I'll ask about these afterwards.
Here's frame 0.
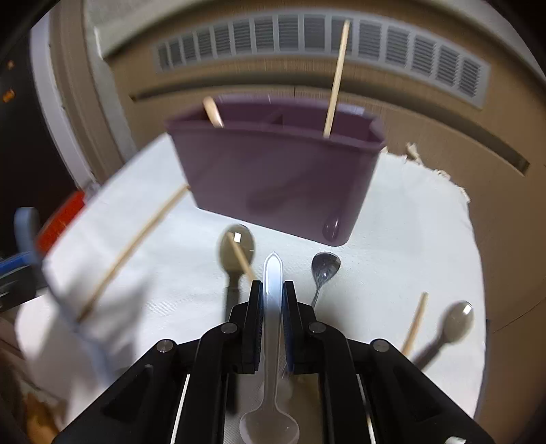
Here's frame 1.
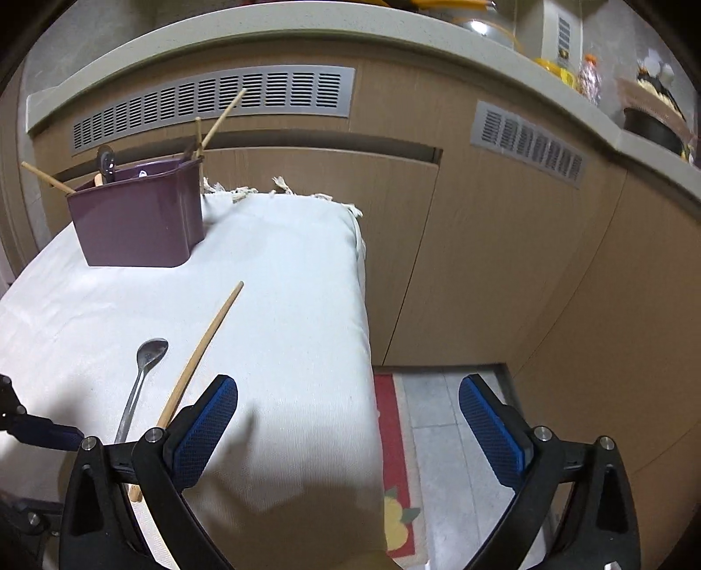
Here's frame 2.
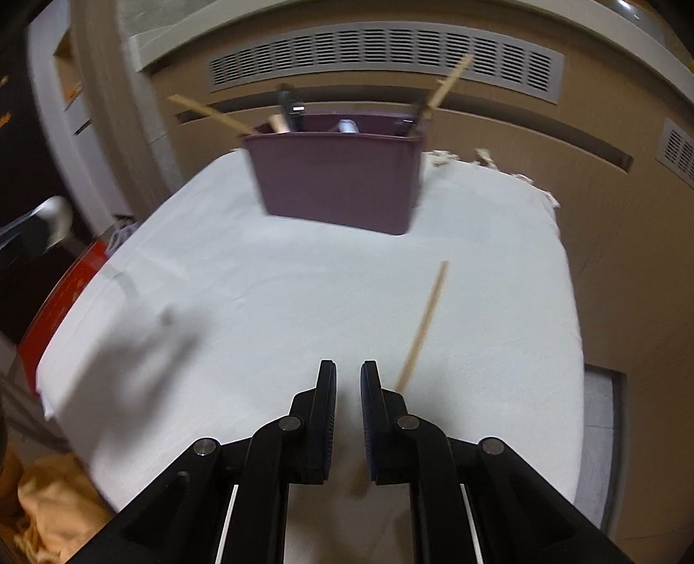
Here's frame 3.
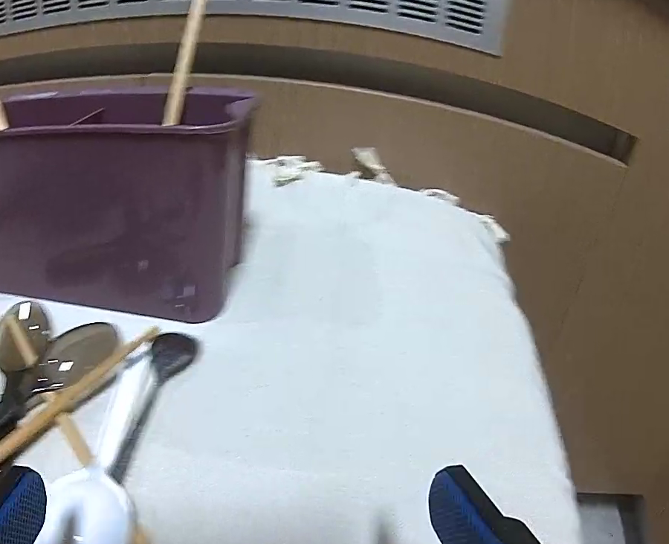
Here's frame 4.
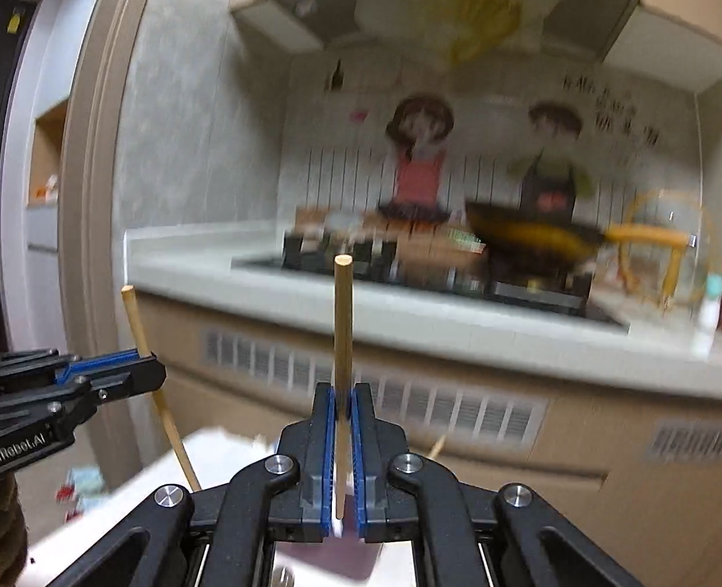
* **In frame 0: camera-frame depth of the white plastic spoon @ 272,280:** 11.9 cm.
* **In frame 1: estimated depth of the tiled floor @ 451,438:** 62.5 cm.
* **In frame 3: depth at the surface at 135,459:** 15.9 cm.
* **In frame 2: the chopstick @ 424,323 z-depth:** 20.8 cm.
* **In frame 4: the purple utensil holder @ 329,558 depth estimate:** 35.2 cm.
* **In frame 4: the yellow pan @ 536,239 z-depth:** 56.2 cm.
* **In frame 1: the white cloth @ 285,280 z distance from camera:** 25.1 cm.
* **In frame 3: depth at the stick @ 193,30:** 23.1 cm.
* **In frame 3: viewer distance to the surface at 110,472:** 15.0 cm.
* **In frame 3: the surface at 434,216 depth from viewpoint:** 36.3 cm.
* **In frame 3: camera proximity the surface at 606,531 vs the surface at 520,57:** The surface at 520,57.
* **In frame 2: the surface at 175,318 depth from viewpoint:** 22.8 cm.
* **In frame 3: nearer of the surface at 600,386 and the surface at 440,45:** The surface at 440,45.
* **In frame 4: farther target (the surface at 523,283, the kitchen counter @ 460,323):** The surface at 523,283.
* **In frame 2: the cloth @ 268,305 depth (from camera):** 23.0 cm.
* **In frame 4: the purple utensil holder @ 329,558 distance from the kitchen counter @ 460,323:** 33.8 cm.
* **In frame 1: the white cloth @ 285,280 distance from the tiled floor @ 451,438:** 64.3 cm.
